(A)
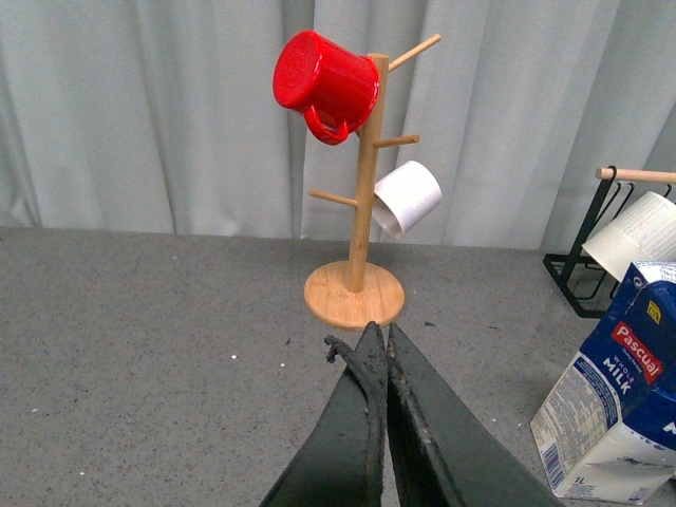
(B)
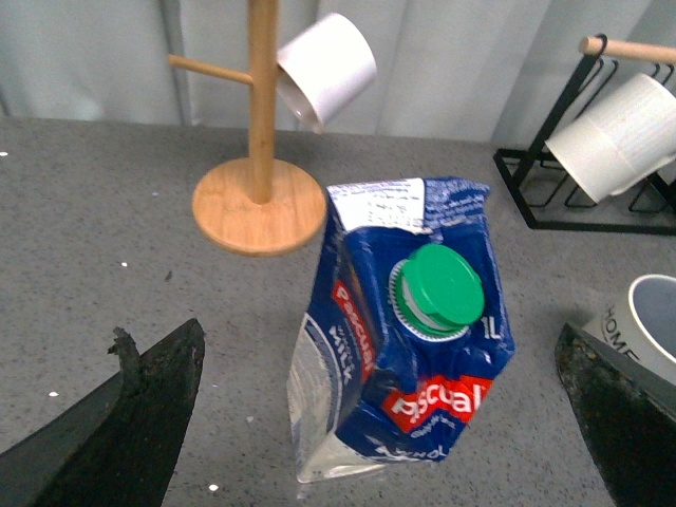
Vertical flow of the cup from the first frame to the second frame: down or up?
up

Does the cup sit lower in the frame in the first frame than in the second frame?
yes

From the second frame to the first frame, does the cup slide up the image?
no

